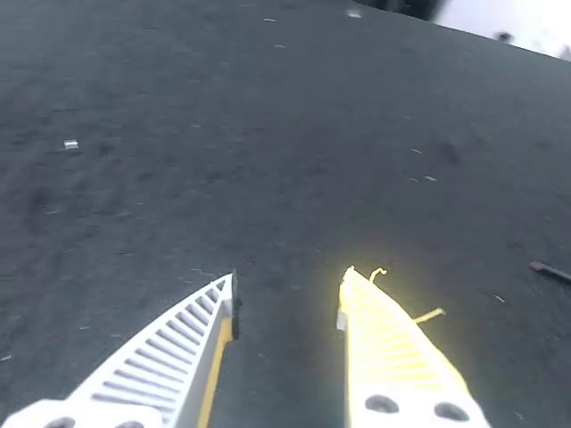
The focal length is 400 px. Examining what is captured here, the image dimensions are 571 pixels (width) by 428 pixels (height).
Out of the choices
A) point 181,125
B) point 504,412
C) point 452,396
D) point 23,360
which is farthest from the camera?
point 181,125

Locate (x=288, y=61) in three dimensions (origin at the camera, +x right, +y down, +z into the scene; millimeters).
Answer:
(10, -112, 307)

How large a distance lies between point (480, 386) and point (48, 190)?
233mm

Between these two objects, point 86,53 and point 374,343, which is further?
point 86,53

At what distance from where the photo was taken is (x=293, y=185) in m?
0.239

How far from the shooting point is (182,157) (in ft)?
0.776

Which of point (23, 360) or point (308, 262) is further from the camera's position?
point (308, 262)

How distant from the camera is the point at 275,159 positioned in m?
0.248

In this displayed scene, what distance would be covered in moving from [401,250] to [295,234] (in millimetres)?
60

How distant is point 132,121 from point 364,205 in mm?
148

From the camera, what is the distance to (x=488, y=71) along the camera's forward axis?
0.349 meters

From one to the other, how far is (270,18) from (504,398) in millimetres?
306

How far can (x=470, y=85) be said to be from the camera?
0.332 metres

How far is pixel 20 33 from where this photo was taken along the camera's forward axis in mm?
272

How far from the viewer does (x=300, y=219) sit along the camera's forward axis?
8.91 inches

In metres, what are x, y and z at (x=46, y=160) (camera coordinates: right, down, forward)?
(-0.123, -0.026, 0.219)

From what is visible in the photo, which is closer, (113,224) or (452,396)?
(452,396)

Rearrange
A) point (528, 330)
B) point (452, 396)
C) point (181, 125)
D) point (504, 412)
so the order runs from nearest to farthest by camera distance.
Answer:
point (452, 396)
point (504, 412)
point (528, 330)
point (181, 125)

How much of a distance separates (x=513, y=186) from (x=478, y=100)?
0.285 ft

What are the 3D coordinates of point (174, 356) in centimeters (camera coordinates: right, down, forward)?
(-2.2, 3.2, 9.0)

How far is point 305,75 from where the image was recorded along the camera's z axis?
0.301 metres

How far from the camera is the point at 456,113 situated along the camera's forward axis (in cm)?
30.7

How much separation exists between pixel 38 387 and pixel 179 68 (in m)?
0.208
